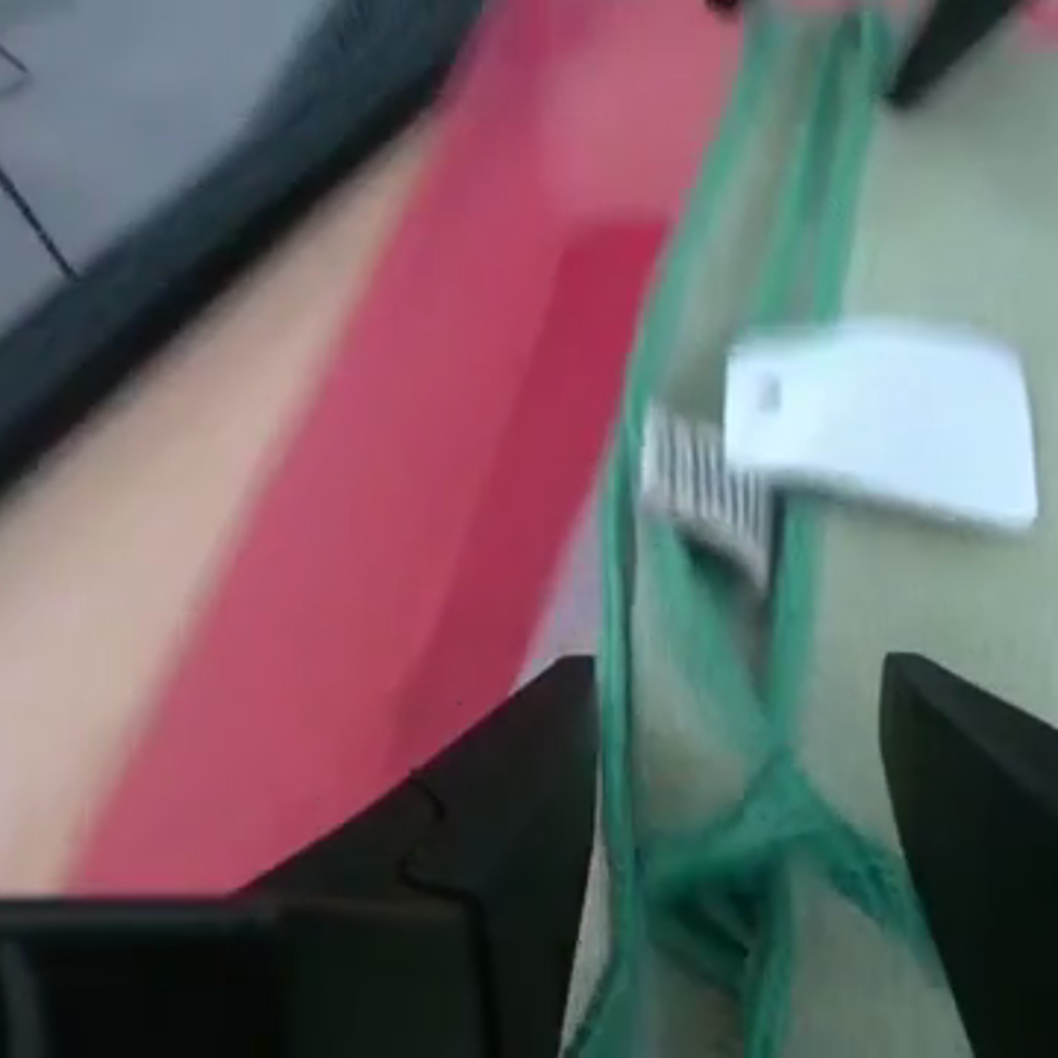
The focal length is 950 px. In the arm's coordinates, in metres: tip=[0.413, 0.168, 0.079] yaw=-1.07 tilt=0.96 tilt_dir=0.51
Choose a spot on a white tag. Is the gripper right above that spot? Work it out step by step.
White tag: at (886, 418)
Going straight down, the gripper lands at: (737, 756)
Gap right in the image ≈ 0.025 m
Gap up in the image ≈ 0.051 m
Image right, in the arm's axes = (cos(yaw), sin(yaw)) = (cos(-1.07), sin(-1.07)) = (0.480, -0.877)
Image up, in the arm's axes = (-sin(yaw), cos(yaw)) = (0.877, 0.480)
Move = gap right · image right + gap up · image up = 0.025 · (0.480, -0.877) + 0.051 · (0.877, 0.480) = (0.057, 0.003) m
Goal = tip + move = (0.413, 0.168) + (0.057, 0.003) = (0.470, 0.171) m
Distance to move = √(0.057² + 0.003²) = 0.057 m
Lined up (within 0.02 m)? 0.057 ≥ 0.02, so no
